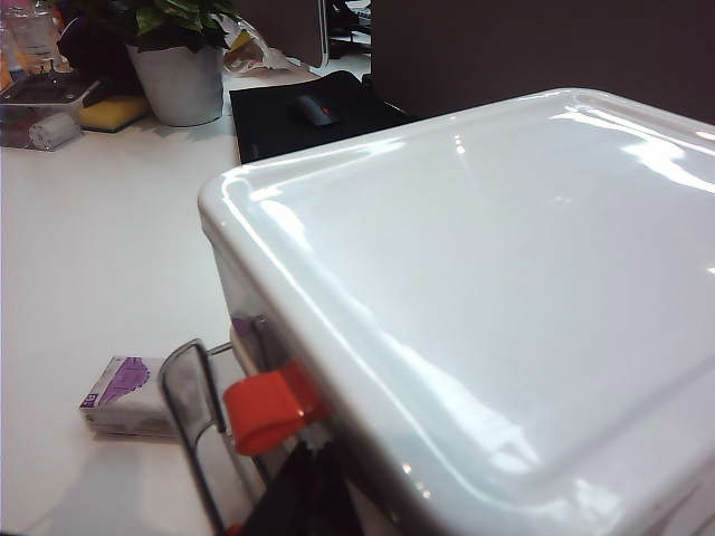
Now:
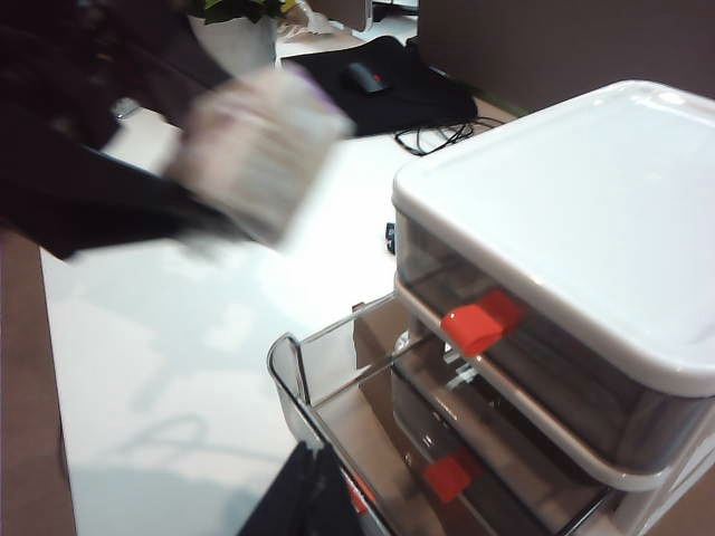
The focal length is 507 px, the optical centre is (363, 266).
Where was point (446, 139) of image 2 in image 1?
hidden
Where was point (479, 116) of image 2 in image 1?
hidden
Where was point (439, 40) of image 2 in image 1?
[392, 74]
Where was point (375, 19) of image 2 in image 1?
[333, 56]
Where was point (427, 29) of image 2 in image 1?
[380, 63]
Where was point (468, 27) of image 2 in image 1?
[420, 60]
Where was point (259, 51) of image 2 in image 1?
[203, 83]
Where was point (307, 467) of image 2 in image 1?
on the gripper
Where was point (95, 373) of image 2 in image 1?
out of view
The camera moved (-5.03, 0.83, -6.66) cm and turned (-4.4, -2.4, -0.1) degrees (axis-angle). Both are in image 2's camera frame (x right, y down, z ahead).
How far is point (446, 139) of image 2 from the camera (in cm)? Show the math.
In image 1: hidden, so can't triangulate
Depth by eye ≈ 77.9 cm
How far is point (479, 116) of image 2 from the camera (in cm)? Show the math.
In image 1: hidden, so can't triangulate
Depth by eye ≈ 83.3 cm
